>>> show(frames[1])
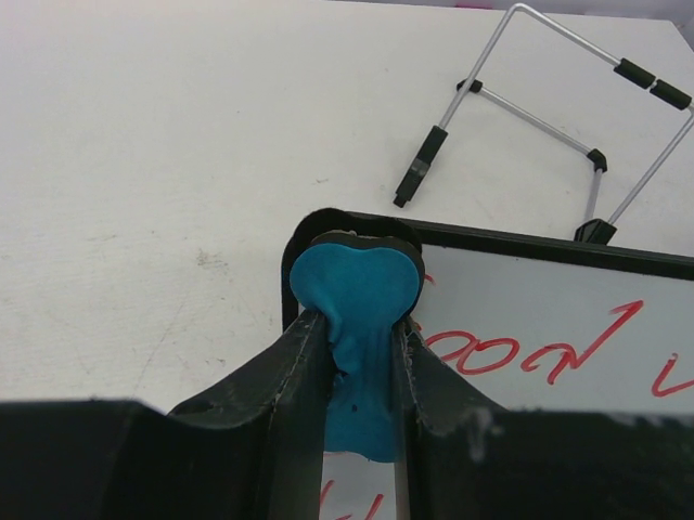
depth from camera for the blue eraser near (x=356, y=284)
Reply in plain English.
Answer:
The blue eraser near (x=356, y=284) sits about 12.6 cm away.
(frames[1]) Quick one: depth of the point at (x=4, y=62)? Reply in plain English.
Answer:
Roughly 34.7 cm.
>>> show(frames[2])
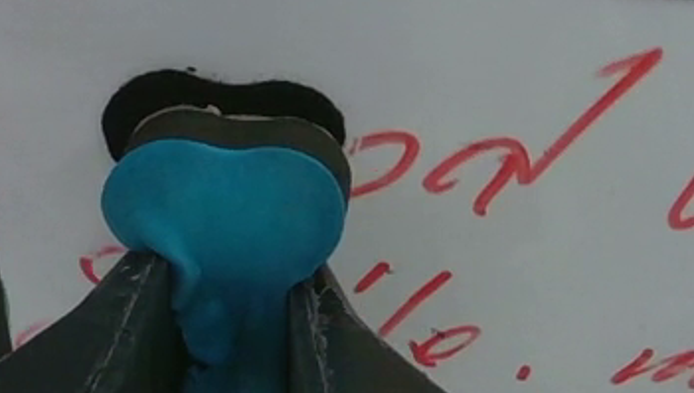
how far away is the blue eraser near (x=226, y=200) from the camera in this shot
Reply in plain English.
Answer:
Roughly 12.1 cm from the viewpoint.
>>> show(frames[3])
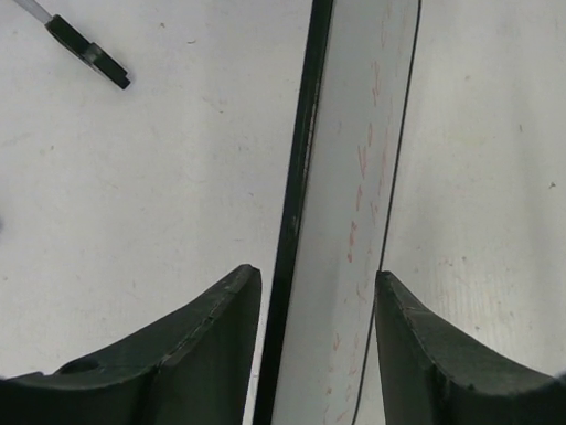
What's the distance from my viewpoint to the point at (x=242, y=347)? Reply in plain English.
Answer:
I'd estimate 12.3 cm.
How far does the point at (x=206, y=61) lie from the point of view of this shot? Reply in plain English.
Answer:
39.4 cm.
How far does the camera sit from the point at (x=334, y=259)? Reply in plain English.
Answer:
18.2 cm or so.
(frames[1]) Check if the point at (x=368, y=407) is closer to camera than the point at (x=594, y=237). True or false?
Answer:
True.
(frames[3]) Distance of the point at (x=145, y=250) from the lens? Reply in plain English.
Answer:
Somewhere near 36.9 cm.
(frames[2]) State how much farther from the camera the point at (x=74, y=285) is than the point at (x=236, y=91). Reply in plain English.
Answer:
Estimated 2.8 cm.
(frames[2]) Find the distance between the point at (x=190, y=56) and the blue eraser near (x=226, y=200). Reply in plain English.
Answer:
Just about 2.4 cm.
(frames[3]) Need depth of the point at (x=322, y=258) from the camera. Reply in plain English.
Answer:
It's 16.4 cm away.
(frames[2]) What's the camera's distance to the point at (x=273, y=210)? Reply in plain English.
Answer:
Close to 12.2 cm.
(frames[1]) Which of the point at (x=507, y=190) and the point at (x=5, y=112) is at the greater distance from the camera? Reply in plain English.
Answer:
The farther one is the point at (x=507, y=190).
